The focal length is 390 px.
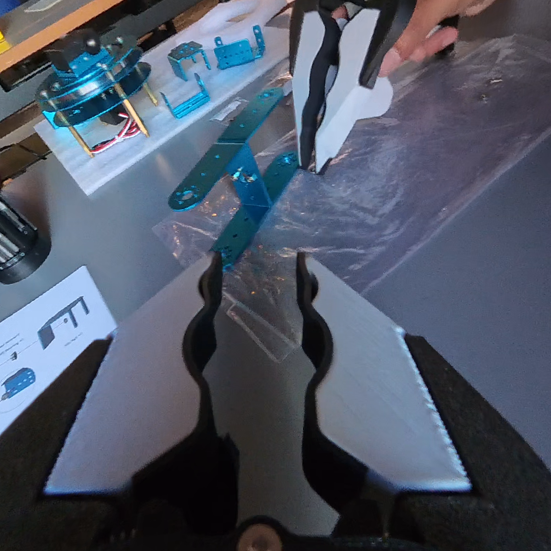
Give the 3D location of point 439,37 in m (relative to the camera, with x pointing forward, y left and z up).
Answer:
(0.311, -0.123, 0.178)

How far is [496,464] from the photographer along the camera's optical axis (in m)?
0.066

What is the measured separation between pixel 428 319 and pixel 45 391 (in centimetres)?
17.5

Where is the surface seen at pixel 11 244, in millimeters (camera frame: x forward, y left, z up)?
(323, 221, 24)

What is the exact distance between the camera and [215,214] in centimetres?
31.0

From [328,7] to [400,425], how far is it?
29.1 cm

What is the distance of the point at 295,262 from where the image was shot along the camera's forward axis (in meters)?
0.253

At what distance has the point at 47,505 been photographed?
2.26 inches

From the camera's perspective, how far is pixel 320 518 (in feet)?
0.517

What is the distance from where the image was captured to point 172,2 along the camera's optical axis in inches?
47.01

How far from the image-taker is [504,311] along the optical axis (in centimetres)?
19.1

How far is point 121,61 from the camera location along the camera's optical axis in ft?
1.294

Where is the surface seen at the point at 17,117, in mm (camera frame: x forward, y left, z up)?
(1663, 1095, 659)

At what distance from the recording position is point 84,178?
0.414m
